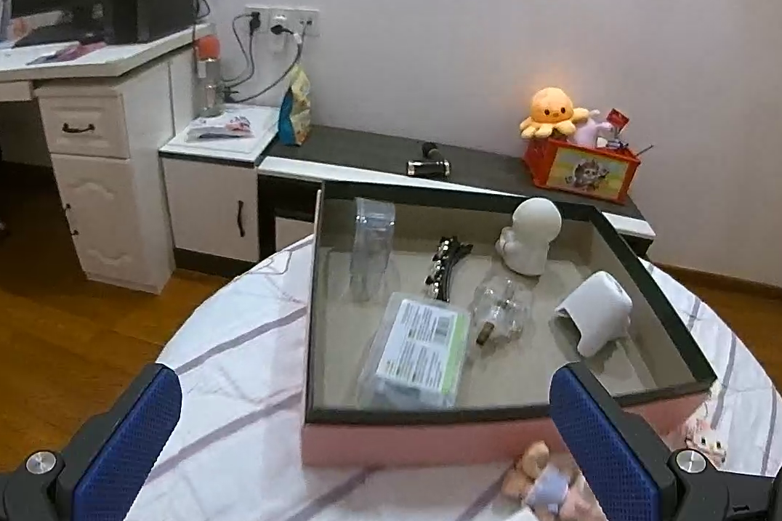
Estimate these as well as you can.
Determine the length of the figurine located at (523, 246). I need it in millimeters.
71
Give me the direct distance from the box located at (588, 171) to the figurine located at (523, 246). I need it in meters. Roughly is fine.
1.01
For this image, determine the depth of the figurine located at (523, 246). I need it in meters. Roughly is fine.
0.38
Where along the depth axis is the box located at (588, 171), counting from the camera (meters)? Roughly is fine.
1.21
